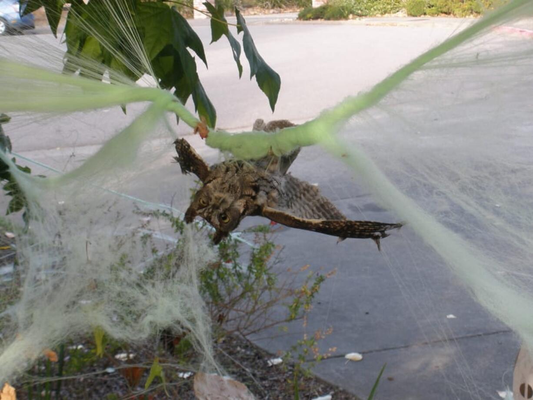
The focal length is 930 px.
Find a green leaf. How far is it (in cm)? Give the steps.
Position in the image: (258, 64)
Edges: (235, 9), (273, 110)
Apparent span = sqrt((273 - 235)**2 + (110 - 9)**2) = 108 px
Actual span ~ 12.0 cm
Distance from the camera = focal length * actual span / apparent span = 930 * 12.0 / 108 = 103.3 cm
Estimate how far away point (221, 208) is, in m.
0.70
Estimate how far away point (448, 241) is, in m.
0.67
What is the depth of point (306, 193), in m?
0.72
